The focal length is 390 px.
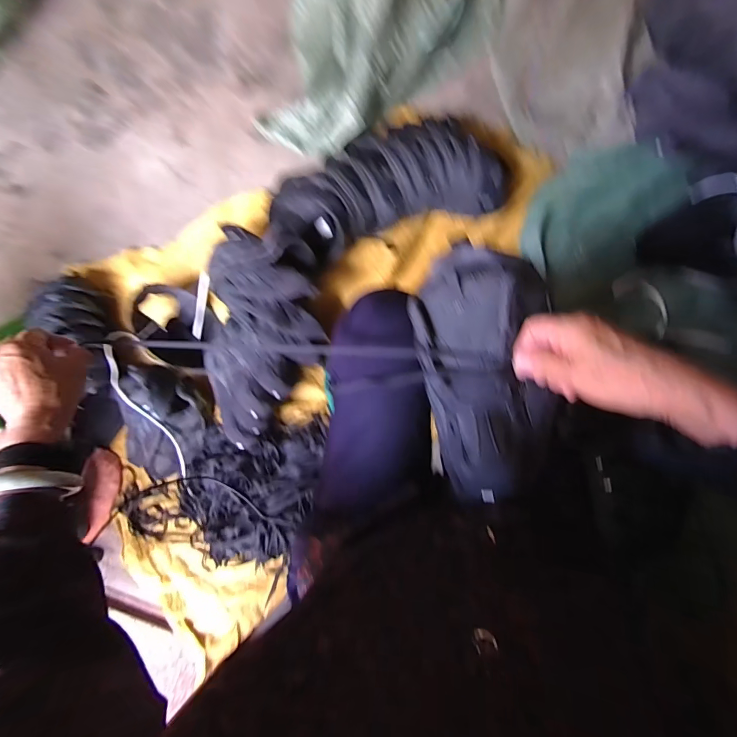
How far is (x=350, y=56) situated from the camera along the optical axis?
0.866m

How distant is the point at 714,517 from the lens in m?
0.471

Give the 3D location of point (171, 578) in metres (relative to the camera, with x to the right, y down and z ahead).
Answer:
(-0.459, 0.495, 0.923)

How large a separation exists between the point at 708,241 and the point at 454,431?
0.689 metres

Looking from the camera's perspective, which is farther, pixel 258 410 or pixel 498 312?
pixel 258 410

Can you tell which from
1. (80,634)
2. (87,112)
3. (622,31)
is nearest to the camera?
(80,634)

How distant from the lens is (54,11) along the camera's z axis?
3.715ft

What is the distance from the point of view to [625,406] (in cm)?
27.4

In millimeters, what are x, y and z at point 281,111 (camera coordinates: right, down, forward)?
(-180, -544, 860)

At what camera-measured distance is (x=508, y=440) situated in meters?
0.350

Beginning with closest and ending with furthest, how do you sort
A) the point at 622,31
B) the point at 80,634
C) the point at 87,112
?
the point at 80,634, the point at 622,31, the point at 87,112

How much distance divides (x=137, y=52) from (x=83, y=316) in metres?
0.751

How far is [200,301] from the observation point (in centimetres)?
90.2

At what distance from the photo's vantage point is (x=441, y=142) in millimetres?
713

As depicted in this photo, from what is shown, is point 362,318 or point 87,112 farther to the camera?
point 87,112

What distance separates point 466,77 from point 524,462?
89.7 centimetres

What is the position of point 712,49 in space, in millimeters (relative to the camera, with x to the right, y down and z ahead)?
(529, -488, 587)

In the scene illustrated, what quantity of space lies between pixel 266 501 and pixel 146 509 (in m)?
0.345

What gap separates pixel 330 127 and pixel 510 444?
78.4 centimetres

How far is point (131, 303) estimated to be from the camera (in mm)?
886

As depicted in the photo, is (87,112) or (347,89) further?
(87,112)

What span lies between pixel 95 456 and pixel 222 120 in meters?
0.865

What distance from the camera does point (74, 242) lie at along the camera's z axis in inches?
42.58
